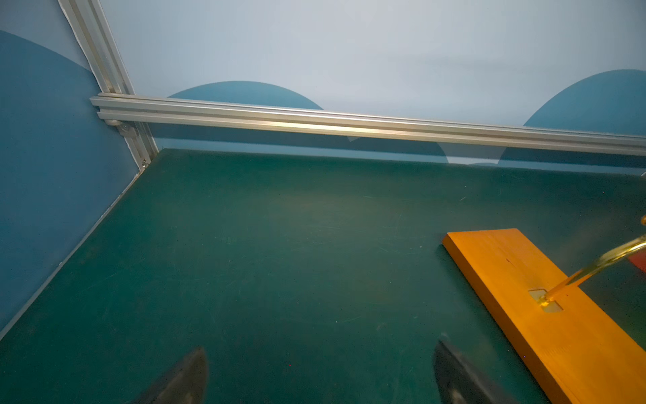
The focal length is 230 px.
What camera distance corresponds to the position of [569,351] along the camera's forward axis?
0.22m

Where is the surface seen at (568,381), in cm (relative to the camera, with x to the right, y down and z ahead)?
(22.1, 13.3, 19.9)

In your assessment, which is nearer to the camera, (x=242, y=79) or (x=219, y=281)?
(x=219, y=281)

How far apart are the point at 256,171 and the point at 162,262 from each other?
0.20 m

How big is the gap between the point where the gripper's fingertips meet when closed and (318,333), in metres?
0.14

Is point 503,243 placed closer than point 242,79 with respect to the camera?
Yes

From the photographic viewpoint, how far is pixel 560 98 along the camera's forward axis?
17.42 inches

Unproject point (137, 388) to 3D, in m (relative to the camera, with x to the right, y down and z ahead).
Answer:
(-0.146, 0.126, 0.180)

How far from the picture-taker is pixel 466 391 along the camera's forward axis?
0.07 m

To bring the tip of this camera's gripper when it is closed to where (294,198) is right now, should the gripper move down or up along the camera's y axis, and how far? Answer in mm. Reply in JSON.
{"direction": "up", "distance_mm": 81}

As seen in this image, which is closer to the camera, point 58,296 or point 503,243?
point 58,296

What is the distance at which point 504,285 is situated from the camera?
0.26 metres

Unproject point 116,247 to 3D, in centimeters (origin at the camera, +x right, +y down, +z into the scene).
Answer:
(-23.9, 3.0, 26.8)

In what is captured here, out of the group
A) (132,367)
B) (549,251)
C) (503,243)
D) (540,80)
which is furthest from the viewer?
(540,80)

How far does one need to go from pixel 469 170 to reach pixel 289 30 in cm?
42.0

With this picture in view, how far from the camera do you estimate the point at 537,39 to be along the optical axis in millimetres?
375

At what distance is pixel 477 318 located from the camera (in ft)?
0.81

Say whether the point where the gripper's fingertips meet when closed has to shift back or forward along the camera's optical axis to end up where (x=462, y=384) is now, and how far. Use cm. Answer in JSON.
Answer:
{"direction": "back", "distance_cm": 2.2}

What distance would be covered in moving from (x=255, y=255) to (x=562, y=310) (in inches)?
13.73

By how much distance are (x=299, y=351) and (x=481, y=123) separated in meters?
0.48

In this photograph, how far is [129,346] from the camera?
0.655ft

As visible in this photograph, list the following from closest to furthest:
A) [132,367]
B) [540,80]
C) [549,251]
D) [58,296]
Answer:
[132,367]
[58,296]
[549,251]
[540,80]

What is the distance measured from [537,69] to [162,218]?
659 mm

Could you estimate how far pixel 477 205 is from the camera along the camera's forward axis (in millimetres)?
390

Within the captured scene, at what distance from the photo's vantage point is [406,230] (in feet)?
1.08

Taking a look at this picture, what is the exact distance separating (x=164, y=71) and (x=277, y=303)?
1.308ft

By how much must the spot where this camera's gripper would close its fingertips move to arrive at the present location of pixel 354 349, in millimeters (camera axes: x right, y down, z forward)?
(34, 64, 120)
